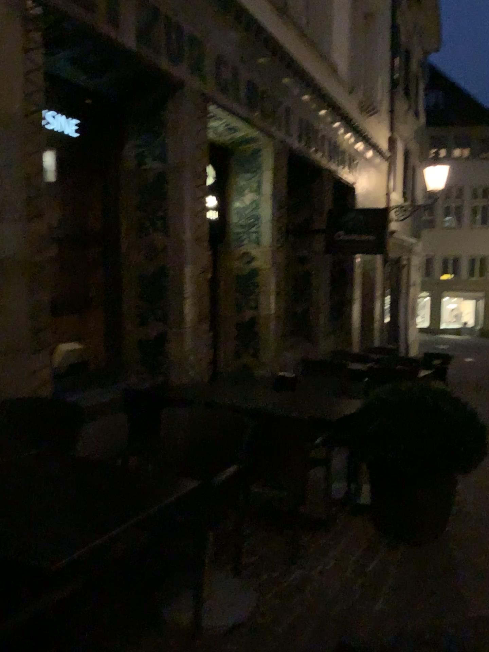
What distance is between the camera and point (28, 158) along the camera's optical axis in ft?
9.25

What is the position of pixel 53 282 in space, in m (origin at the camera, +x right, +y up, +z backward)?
(-1.56, 0.30, -4.46)

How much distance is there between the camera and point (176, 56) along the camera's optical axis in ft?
13.7

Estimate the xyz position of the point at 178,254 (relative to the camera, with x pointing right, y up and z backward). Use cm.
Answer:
(-50, 50, -420)

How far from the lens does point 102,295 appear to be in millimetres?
4512

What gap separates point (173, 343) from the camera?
425 cm

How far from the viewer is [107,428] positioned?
388 centimetres

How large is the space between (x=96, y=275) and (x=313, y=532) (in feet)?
8.70

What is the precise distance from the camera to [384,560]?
2.91 metres

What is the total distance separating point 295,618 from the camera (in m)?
2.34

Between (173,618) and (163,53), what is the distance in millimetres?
3627

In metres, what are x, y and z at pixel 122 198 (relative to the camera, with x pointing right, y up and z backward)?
(-0.96, 0.95, -4.29)

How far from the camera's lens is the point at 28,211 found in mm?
2873

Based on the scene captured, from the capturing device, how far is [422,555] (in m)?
2.99

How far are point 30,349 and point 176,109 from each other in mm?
2224
